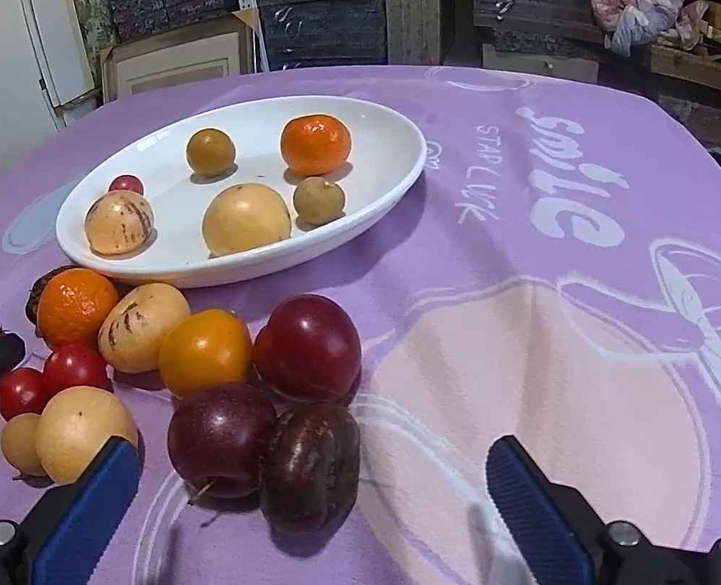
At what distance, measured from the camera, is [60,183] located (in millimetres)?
407

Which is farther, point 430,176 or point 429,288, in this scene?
point 430,176

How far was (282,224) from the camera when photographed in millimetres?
219

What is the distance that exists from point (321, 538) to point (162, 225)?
227 millimetres

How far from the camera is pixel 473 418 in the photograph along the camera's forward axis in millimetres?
161

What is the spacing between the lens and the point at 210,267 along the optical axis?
185 mm

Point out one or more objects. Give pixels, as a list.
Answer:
- white oval plate (388, 186)

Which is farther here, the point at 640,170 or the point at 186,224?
the point at 640,170

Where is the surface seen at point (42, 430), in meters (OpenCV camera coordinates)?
(-0.119, 0.051, 0.129)

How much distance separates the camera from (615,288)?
0.694ft

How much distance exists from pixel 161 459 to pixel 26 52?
1609 mm

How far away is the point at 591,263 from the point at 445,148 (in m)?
0.169

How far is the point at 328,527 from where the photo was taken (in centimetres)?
13.2

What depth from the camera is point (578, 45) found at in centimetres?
100.2

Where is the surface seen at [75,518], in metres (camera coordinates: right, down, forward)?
(-0.055, 0.044, 0.065)

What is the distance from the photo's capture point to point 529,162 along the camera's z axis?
32.3cm

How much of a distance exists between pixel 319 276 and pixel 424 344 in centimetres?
7.0

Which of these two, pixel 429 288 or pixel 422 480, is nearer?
pixel 422 480
